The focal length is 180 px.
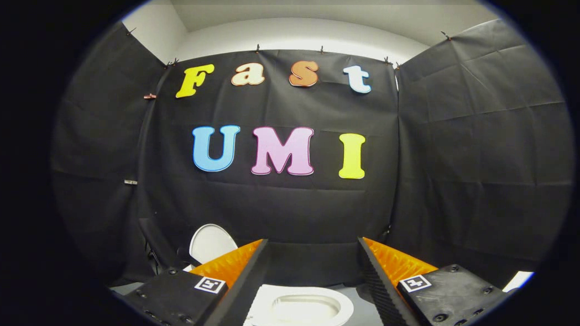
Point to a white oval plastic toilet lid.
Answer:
(210, 242)

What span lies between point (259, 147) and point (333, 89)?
2.216 feet

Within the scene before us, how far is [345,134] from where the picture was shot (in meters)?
1.068

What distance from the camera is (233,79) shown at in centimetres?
112.3

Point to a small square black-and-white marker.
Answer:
[210, 284]

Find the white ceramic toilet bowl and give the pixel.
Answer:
[303,311]

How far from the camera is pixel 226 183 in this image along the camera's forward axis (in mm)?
1062

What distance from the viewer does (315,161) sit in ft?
3.480

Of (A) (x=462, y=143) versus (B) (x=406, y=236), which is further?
(B) (x=406, y=236)

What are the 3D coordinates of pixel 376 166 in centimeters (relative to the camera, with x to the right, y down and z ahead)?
(55.3, 2.7, 104.7)

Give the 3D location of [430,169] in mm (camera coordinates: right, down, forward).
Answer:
(788, 43, 778)

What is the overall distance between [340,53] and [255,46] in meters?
0.724

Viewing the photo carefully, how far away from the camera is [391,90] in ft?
3.567

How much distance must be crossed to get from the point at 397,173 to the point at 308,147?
2.072 feet

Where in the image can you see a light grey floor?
[366,320]

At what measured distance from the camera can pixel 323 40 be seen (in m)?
1.177

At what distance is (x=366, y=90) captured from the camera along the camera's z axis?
109.7cm

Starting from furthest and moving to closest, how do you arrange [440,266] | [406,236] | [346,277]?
[346,277] > [406,236] > [440,266]

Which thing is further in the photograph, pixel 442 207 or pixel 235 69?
pixel 235 69

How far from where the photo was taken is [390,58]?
3.768ft

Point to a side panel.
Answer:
(483, 154)

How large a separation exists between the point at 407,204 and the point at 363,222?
324mm
